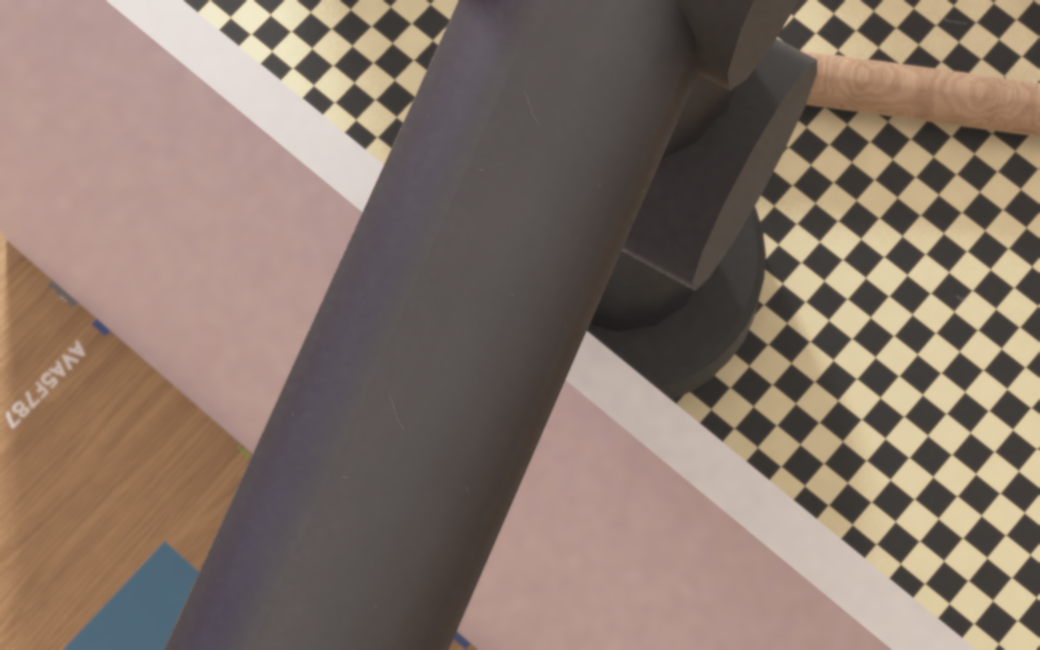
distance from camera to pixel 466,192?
67.9 cm
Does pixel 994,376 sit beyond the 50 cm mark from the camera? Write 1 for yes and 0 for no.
1
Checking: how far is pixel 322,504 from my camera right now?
66.3 cm
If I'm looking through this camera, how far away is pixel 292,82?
113.6 cm
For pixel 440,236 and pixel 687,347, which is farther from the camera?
Pixel 687,347
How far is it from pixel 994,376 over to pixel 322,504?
50.4 cm
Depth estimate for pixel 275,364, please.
133.8 cm
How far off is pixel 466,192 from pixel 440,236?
1.5 cm
